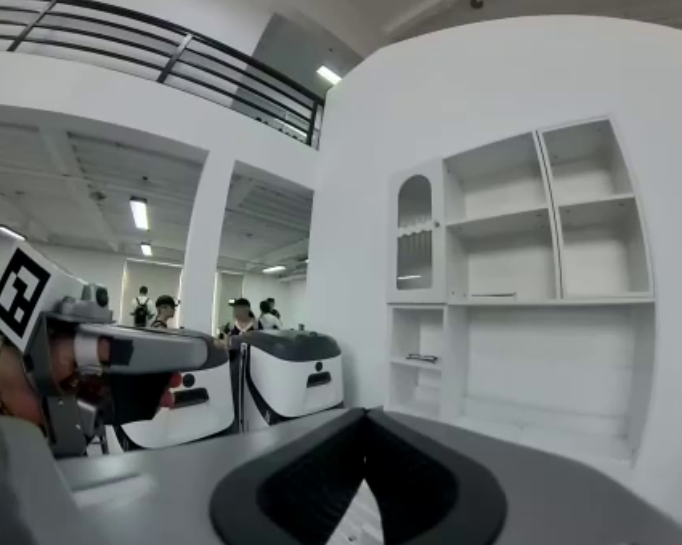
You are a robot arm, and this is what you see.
The spot at [336, 103] is how far from the camera? Tell me briefly. Maybe 2.35 meters.
From where the camera sits, does the spot at [278, 257] lie nearer than the spot at [162, 213]? No.
Find the distance between the spot at [398, 85] and the camera. Tell me briefly. Estimated at 1.62 meters.
Depth-wise, which is further back, the spot at [177, 274] or the spot at [259, 343]? Answer in a sentence. That's the spot at [177, 274].
Please compute the straight-line distance between the spot at [398, 85] and the spot at [177, 274]. Tell me briefly. Around 6.64 meters.
Can you measure the spot at [162, 213] to the spot at [336, 103]? Answer in a sentence. That's roughly 3.02 meters.
The spot at [286, 271] — depth? Answer in a sentence. It's 5.92 meters away.
